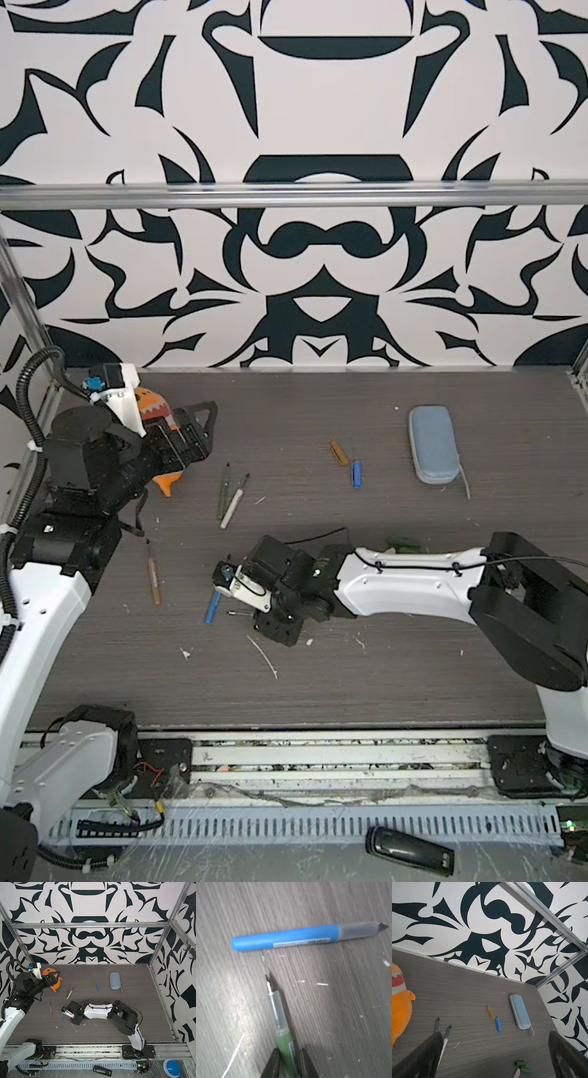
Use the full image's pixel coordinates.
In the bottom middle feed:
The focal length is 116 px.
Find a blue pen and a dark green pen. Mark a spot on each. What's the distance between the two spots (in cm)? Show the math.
Blue pen: at (286, 937), depth: about 8.6 cm
Dark green pen: at (284, 1044), depth: about 8.9 cm
Difference across the image: about 7.6 cm
Depth difference = 8.9 - 8.6 = 0.3 cm
Distance = sqrt(difference across the image^2 + depth difference^2) = sqrt(7.6^2 + 0.3^2) = 7.6 cm
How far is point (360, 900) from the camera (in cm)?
9.7
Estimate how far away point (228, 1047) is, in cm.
9.6
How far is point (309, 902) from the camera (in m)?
0.10
